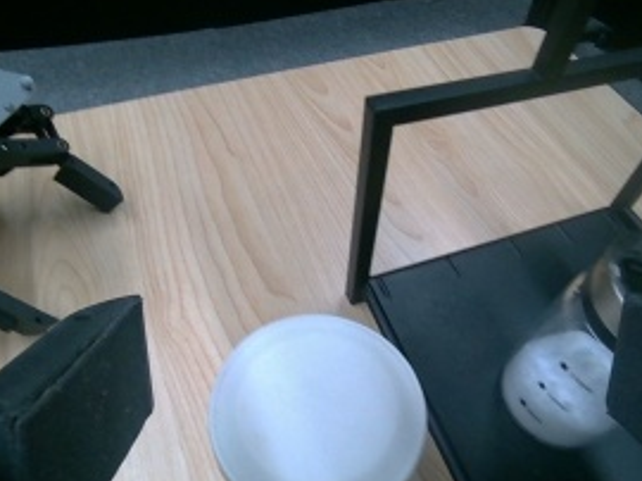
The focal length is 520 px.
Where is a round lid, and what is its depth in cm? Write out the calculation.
Pixel: (319, 403)
Edge pixels: (210, 420), (424, 420)
Size in pixels = 424 - 210 = 214 px
Actual size ~ 5.4 cm
Distance = focal length * actual size / size in pixels = 520 * 5.4 / 214 = 13.1 cm
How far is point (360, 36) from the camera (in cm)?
169.3
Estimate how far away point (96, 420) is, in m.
0.074
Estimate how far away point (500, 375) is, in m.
0.281
